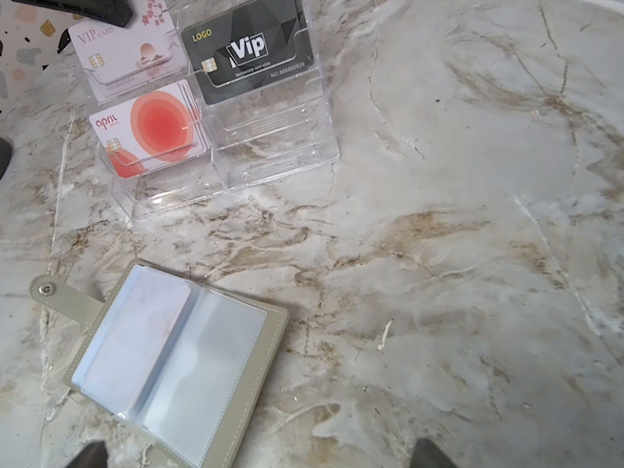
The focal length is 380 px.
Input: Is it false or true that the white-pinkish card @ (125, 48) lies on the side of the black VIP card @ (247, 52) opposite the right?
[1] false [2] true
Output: 2
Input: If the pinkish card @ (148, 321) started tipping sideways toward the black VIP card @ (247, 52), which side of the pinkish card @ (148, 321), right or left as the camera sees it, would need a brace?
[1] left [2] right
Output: 2
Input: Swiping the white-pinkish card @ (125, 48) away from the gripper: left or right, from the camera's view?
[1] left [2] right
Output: 1
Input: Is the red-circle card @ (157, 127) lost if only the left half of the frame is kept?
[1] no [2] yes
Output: 1
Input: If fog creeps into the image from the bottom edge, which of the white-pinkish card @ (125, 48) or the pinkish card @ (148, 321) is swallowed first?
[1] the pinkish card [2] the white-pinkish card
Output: 1
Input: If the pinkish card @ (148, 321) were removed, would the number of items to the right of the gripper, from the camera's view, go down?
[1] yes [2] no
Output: 2
